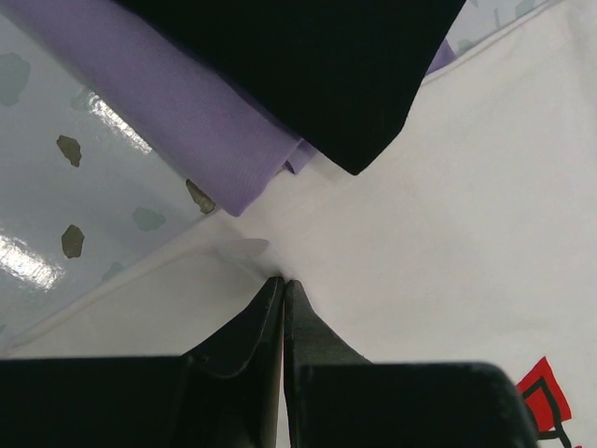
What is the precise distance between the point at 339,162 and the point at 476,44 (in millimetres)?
129

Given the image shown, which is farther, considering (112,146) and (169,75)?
(112,146)

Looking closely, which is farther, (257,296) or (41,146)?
(41,146)

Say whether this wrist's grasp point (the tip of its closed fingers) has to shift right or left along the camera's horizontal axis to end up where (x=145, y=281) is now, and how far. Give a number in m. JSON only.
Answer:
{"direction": "left", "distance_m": 0.064}

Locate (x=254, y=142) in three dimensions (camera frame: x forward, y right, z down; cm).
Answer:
(14.7, -2.0, -3.4)

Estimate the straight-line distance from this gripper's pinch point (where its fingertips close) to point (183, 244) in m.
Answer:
0.054

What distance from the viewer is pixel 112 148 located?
15.3 cm

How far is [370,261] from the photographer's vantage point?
0.204 m

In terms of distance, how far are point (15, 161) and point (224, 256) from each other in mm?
92

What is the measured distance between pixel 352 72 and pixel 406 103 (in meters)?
0.025

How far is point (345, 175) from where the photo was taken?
191 mm

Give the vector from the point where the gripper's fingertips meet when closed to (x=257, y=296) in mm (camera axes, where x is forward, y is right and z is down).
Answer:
(-28, -7, -1)

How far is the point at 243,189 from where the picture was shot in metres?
0.146

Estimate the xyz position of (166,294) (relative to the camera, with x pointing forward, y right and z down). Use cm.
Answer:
(16.8, -6.4, 3.1)

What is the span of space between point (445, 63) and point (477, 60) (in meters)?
0.023

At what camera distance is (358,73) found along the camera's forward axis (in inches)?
5.59

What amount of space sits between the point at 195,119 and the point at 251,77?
0.086 feet

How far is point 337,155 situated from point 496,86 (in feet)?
0.441

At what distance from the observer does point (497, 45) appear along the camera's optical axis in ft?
0.704

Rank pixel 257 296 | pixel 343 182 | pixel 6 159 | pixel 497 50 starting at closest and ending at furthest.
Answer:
pixel 257 296, pixel 6 159, pixel 343 182, pixel 497 50

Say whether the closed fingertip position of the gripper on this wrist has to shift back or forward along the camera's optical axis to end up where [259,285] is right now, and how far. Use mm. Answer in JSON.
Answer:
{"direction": "forward", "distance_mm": 35}

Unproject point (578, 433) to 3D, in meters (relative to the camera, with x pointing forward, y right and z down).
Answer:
(0.294, 0.224, 0.168)

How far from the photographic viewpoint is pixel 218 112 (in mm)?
141

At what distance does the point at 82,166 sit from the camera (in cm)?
15.0

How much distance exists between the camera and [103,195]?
0.505 ft

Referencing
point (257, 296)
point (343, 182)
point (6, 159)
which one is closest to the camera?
point (257, 296)

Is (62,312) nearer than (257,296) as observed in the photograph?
No
